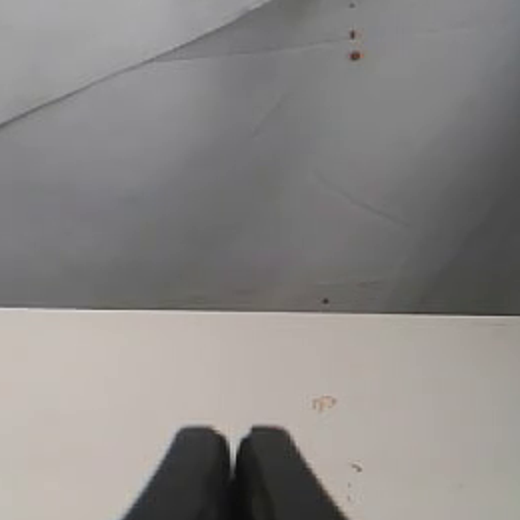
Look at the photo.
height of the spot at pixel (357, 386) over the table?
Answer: 0.0 cm
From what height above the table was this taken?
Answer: 30.3 cm
